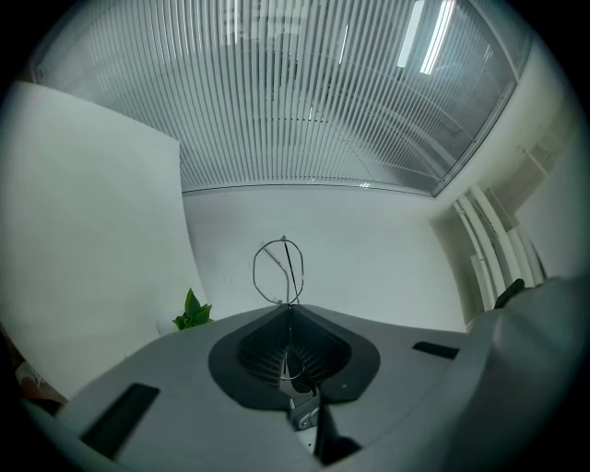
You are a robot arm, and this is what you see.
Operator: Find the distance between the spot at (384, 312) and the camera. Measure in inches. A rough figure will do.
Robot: 27 in
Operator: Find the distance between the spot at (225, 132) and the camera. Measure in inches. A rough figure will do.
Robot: 16 in
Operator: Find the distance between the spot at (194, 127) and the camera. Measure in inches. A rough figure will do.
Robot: 14 in
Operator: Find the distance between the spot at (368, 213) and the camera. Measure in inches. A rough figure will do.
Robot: 28 in
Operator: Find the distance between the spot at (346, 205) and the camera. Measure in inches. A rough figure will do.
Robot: 27 in
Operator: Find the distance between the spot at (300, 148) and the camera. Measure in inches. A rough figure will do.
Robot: 20 in
